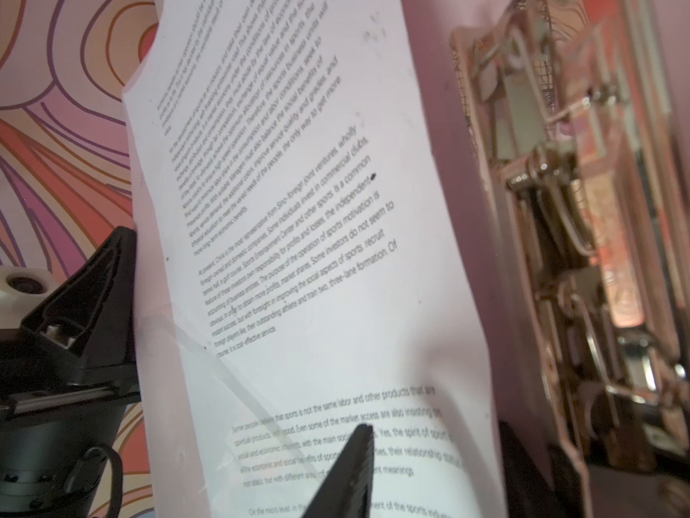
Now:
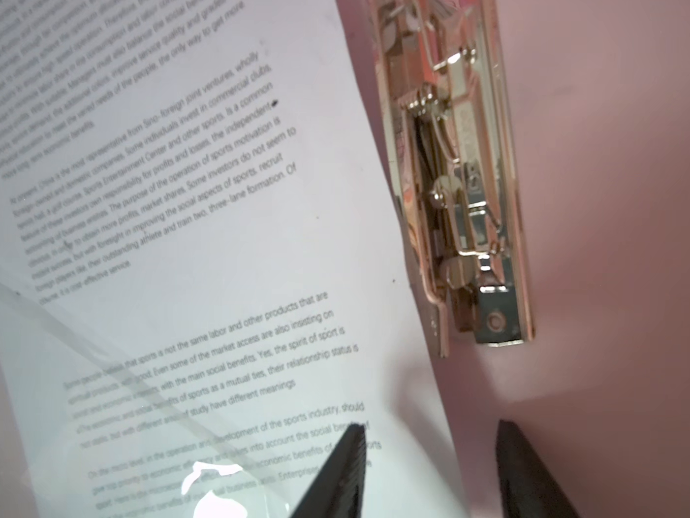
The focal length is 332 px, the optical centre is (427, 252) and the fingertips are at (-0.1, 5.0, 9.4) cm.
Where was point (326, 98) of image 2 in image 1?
[416, 167]
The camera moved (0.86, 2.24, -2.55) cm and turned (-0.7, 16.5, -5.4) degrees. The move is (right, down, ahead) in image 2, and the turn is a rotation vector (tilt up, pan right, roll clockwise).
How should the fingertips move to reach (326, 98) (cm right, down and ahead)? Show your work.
Same point in image 1: (416, 167)
Lens distortion: small, but non-square pixels can throw off triangulation
Depth by eye ≈ 10.2 cm
Right of the camera ≈ -3.1 cm
Down from the camera ≈ -4.4 cm
Offset = (right, down, depth) − fingertips = (-3.1, -4.4, 10.2) − (-0.1, 5.0, 9.4) = (-3.0, -9.4, 0.8) cm
Would closing now pinch that exact spot? no
